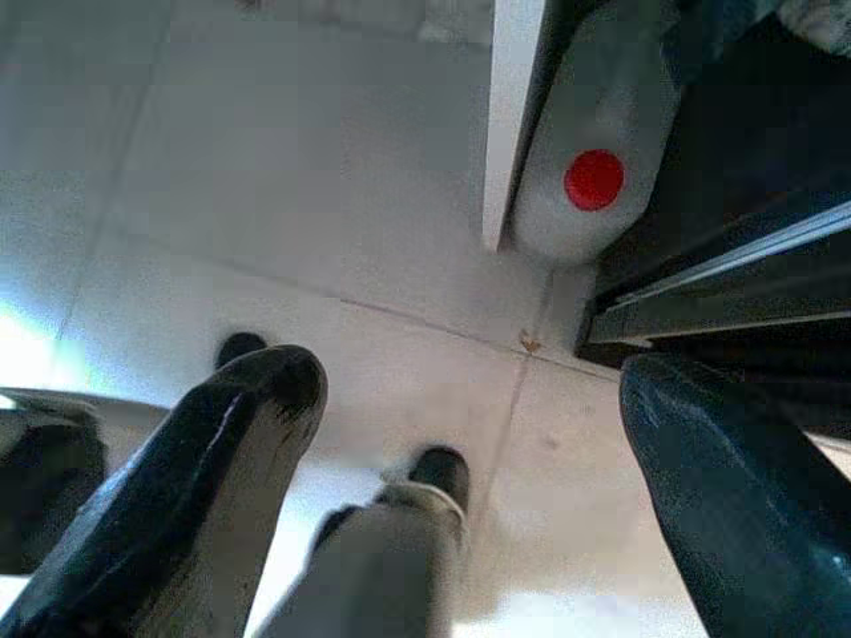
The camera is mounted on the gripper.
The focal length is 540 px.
How wide is the red cap at (593,178), so I know how far to open the claw? Tell me briefly.
The red cap at (593,178): about 4.8 centimetres.
Let me know the depth of the red cap at (593,178). Tell me briefly.
About 47.4 centimetres.
